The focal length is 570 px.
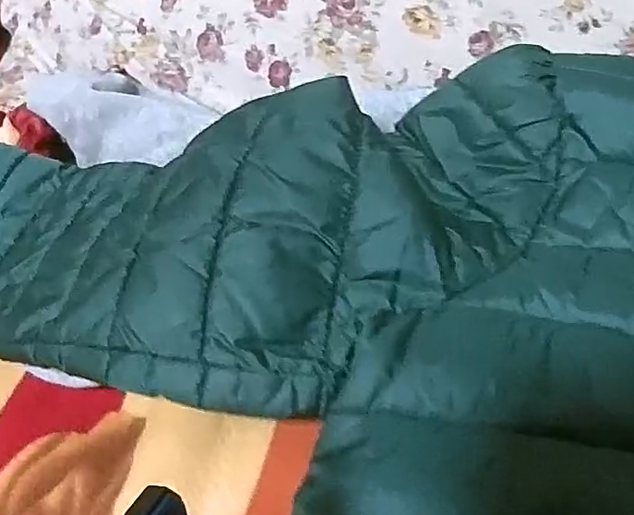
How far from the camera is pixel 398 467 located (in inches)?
6.99

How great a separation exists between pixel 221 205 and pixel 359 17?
202mm

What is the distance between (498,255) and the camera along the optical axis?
0.240 m

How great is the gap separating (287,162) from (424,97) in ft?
0.335

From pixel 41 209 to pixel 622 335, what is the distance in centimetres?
35.4

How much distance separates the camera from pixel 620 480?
15.6 centimetres

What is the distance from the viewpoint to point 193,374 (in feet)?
0.712

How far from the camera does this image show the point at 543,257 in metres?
0.235

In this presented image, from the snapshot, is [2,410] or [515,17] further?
[515,17]

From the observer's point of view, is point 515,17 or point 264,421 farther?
point 515,17

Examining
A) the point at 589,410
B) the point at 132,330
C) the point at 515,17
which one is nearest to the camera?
the point at 589,410

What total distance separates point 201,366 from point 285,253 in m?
0.056

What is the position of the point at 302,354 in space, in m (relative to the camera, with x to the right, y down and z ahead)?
(-0.006, 0.037, 0.218)

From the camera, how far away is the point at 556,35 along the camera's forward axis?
31.7 cm

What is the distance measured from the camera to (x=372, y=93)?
359mm

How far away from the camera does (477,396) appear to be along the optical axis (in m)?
0.191

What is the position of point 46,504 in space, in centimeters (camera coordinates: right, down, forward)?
(-13.0, 10.6, 22.5)

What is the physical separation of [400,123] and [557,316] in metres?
0.154

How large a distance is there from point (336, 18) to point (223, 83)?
0.099 meters

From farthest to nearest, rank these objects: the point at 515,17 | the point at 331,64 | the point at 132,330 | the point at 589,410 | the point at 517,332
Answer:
the point at 331,64 → the point at 515,17 → the point at 132,330 → the point at 517,332 → the point at 589,410

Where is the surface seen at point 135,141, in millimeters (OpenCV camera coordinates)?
(-131, -85, 389)

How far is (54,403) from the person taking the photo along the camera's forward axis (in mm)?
281
